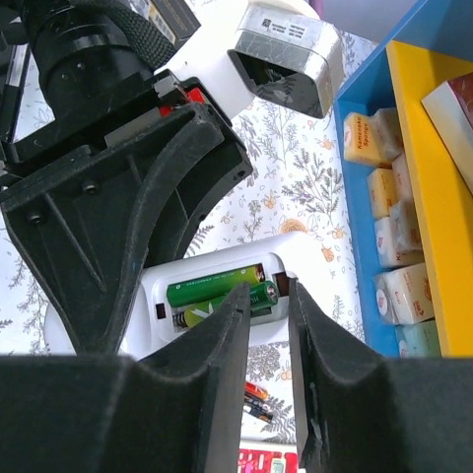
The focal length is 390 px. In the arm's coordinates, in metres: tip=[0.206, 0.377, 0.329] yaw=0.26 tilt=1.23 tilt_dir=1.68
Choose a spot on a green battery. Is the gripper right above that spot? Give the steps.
Green battery: pixel (201, 290)
Spot straight below the gripper: (263, 293)
Offset right in the picture: about -0.020 m
Offset up in the picture: about 0.003 m
Picture right, in the arm's axes = (cos(yaw), sin(yaw)) = (cos(0.26), sin(0.26)) = (0.966, 0.257)
Picture up, in the arm's axes = (-sin(yaw), cos(yaw)) = (-0.257, 0.966)
Move = offset right * picture right + offset up * picture up = -0.020 * (0.966, 0.257) + 0.003 * (-0.257, 0.966) = (-0.020, -0.002) m
Goal = tip + move = (0.206, 0.377) + (-0.020, -0.002) = (0.186, 0.375) m
Length of the move = sqrt((-0.020)^2 + (-0.002)^2) = 0.02010 m
Lined up (within 0.02 m)? 0.02010 >= 0.02, so no
